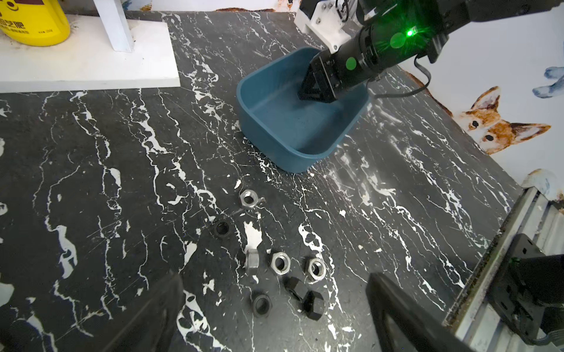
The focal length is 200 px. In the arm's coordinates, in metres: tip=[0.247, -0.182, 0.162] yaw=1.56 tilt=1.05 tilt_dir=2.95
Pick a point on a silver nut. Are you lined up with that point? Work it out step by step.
Silver nut: at (280, 262)
Spot straight below the gripper: (237, 293)
Error right in the image ≈ 0.052 m
Error up in the image ≈ 0.032 m
Image right, in the arm's axes = (cos(yaw), sin(yaw)) = (cos(1.56), sin(1.56)) = (0.011, 1.000)
Image up, in the arm's axes = (-sin(yaw), cos(yaw)) = (-1.000, 0.011)
Move = error right × image right + error up × image up = 0.052 × (0.011, 1.000) + 0.032 × (-1.000, 0.011) = (-0.031, 0.052) m
New position = tip + move = (0.247, -0.182) + (-0.031, 0.052) = (0.216, -0.130) m
Distance to move = √((-0.031)² + 0.052²) = 0.061 m
Lined up (within 0.02 m)? 0.061 ≥ 0.02, so no
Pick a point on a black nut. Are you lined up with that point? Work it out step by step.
Black nut: at (314, 306)
Spot straight below the gripper: (237, 293)
Error right in the image ≈ 0.081 m
Error up in the image ≈ -0.012 m
Image right, in the arm's axes = (cos(yaw), sin(yaw)) = (cos(1.56), sin(1.56)) = (0.011, 1.000)
Image up, in the arm's axes = (-sin(yaw), cos(yaw)) = (-1.000, 0.011)
Move = error right × image right + error up × image up = 0.081 × (0.011, 1.000) + (-0.012) × (-1.000, 0.011) = (0.013, 0.081) m
New position = tip + move = (0.247, -0.182) + (0.013, 0.081) = (0.260, -0.101) m
Distance to move = √(0.013² + 0.081²) = 0.082 m
Lined up (within 0.02 m)? 0.082 ≥ 0.02, so no
